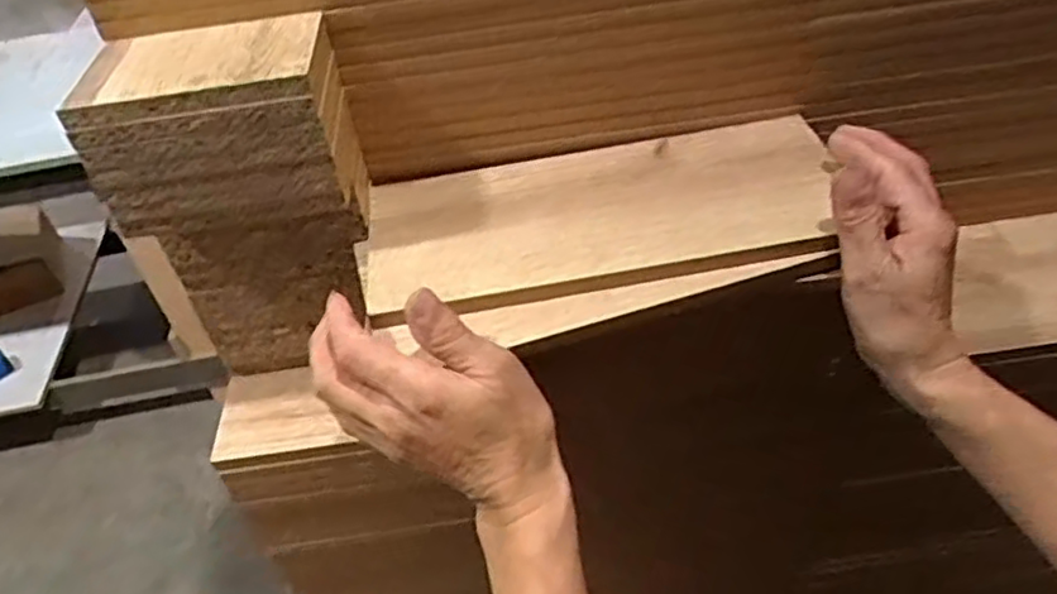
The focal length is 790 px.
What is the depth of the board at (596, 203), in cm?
50.5
